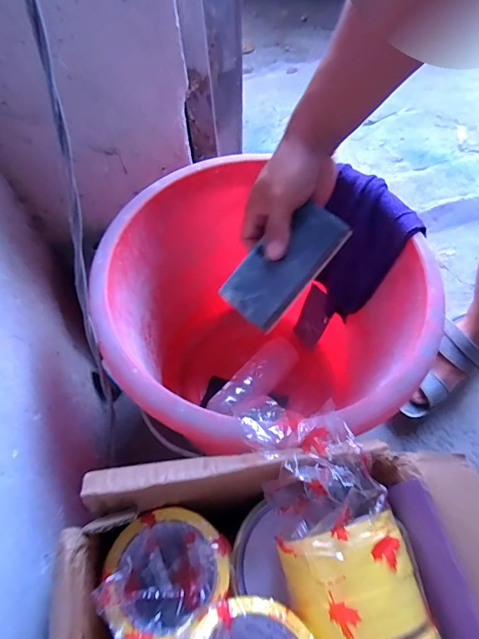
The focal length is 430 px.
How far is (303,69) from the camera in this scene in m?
1.59

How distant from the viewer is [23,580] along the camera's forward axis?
1.184ft

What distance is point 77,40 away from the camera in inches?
16.61

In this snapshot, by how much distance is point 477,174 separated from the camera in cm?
101.5

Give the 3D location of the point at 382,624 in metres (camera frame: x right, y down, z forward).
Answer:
(0.098, 0.209, 0.294)

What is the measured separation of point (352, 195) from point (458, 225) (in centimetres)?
54.8

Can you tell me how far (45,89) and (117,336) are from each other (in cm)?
27.7

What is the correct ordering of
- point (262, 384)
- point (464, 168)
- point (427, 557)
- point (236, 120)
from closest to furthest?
point (427, 557), point (262, 384), point (236, 120), point (464, 168)

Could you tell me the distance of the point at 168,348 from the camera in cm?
72.4

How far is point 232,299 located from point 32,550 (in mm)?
292

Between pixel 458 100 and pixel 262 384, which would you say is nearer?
pixel 262 384

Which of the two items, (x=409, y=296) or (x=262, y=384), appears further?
(x=262, y=384)

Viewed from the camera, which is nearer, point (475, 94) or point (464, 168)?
point (464, 168)

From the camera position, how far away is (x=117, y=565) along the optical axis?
336 mm

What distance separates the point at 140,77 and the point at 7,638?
535 mm

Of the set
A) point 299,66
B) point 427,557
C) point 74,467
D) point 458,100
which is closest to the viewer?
point 427,557

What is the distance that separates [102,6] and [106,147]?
0.16 meters

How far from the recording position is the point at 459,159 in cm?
106.1

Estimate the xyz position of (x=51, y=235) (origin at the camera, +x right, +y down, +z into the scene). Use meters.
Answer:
(-0.282, -0.126, 0.642)

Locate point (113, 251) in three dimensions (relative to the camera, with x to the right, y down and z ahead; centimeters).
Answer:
(-13.7, -7.3, 46.7)

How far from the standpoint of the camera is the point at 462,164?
1041mm

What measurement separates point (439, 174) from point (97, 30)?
86.3 centimetres

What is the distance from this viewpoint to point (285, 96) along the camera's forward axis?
1420 millimetres
